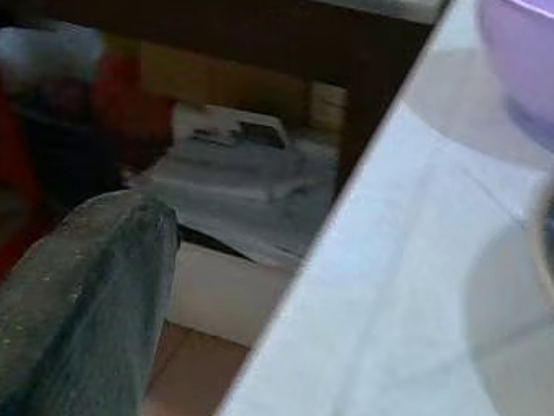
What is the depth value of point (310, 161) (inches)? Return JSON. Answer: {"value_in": 44}
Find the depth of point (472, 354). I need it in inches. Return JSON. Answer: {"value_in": 8}
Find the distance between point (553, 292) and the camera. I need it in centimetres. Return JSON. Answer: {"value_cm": 17}
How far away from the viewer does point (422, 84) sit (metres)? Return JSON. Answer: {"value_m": 0.35}
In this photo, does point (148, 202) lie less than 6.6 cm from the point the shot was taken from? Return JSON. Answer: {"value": false}
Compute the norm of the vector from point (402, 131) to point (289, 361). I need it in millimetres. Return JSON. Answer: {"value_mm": 153}
